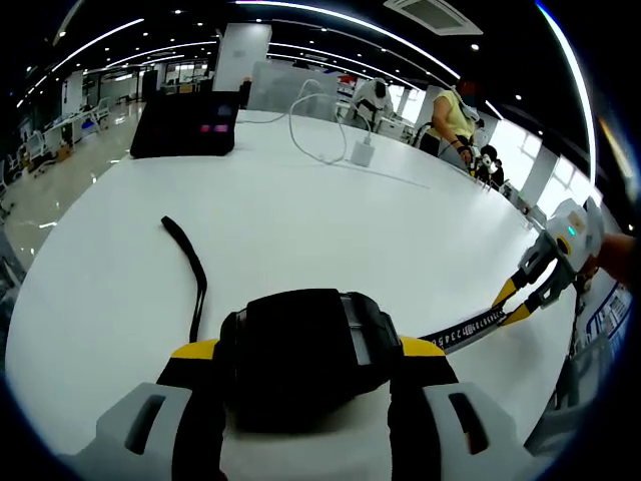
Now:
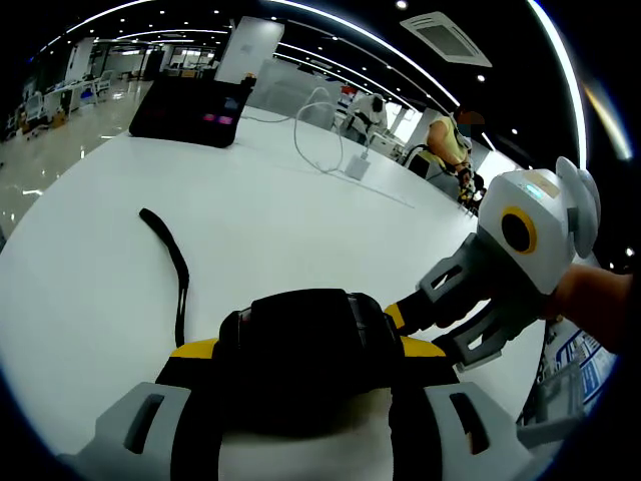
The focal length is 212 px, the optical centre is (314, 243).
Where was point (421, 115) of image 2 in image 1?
[424, 93]
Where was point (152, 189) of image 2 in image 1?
[161, 204]
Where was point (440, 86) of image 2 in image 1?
[437, 62]
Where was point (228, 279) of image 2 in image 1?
[236, 280]
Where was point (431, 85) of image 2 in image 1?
[428, 62]
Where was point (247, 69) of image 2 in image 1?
[244, 74]
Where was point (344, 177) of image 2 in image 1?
[349, 166]
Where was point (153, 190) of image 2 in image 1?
[162, 205]
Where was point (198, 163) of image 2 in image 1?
[202, 174]
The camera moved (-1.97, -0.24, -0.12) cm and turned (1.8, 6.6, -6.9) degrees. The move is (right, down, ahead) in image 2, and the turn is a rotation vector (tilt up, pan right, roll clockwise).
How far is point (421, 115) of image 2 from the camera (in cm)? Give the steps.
Same point in image 1: (424, 93)
Lens distortion: too large to triangulate
Depth by eye ~ 504.6 cm
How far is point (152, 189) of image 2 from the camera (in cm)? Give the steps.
Same point in image 1: (161, 204)
Lens distortion: too large to triangulate
Depth by eye ~ 20.2 cm
